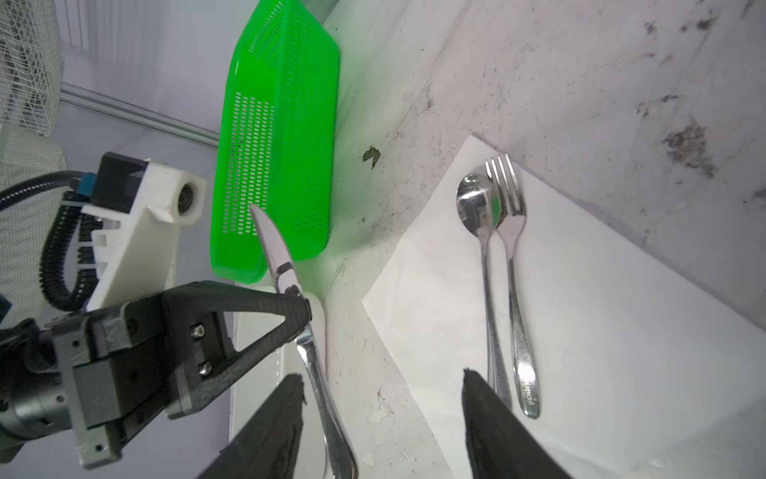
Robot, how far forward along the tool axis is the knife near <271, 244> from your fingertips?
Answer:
Roughly 4.2 inches.
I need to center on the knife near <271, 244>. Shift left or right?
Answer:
Easy: left.
